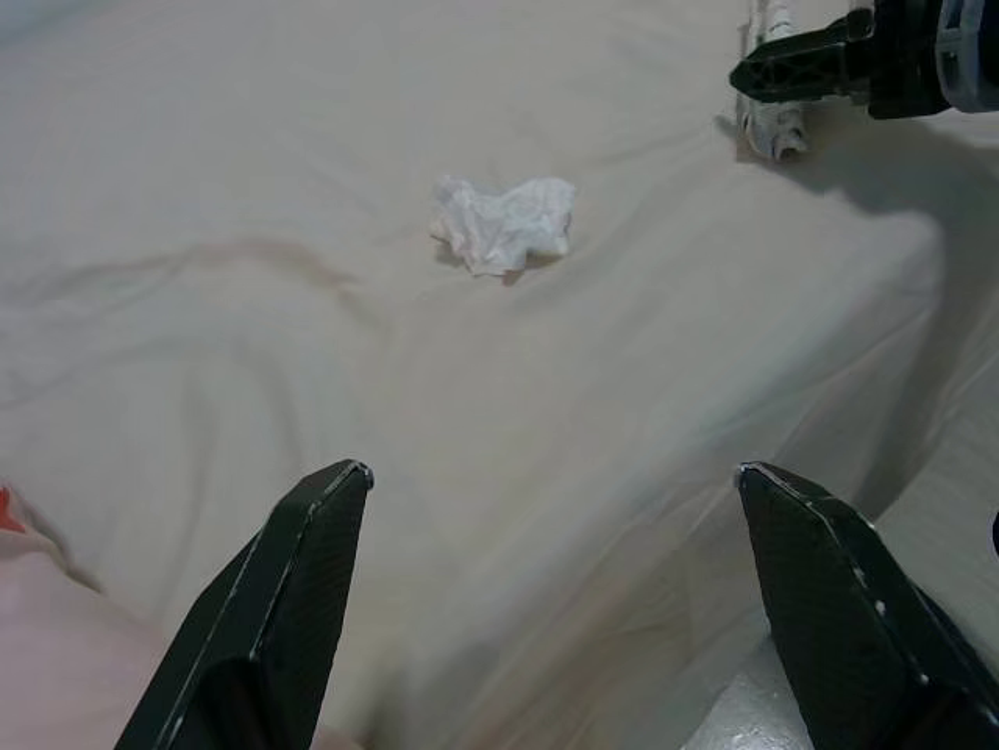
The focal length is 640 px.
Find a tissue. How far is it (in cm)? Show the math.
Pixel: (503, 224)
Opposite edges: (433, 226), (568, 228)
Size in pixels = sqrt((568 - 433)^2 + (228 - 226)^2) = 135 px
Actual size: about 7.2 cm
Depth = focal length * actual size / size in pixels = 640 * 7.2 / 135 = 34.1 cm
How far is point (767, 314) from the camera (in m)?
0.286
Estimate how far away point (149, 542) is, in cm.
26.9
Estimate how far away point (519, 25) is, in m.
0.477
